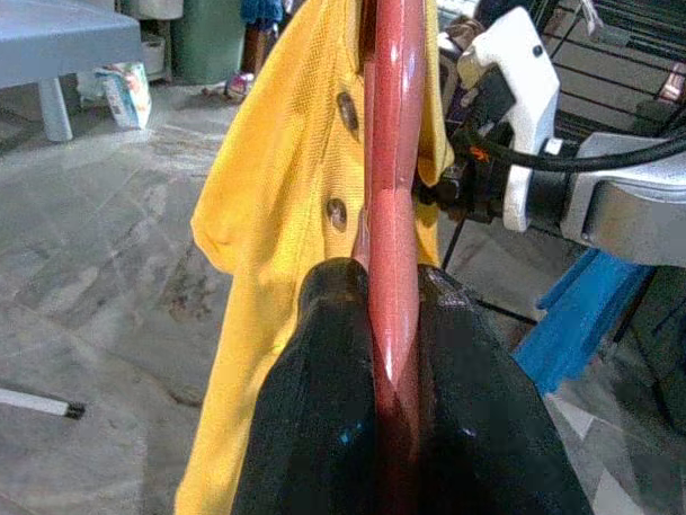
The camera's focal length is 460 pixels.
Q1. I'm checking: the spot at pixel (x=180, y=310) further than 200 centimeters from the camera?
A1. no

Q2. Please verify whether the lens is less than 80 centimeters from the spot at pixel (x=16, y=280).
A2. no

Q3. What distance separates the spot at pixel (x=379, y=250) from the camera?
A3. 7.8 centimeters

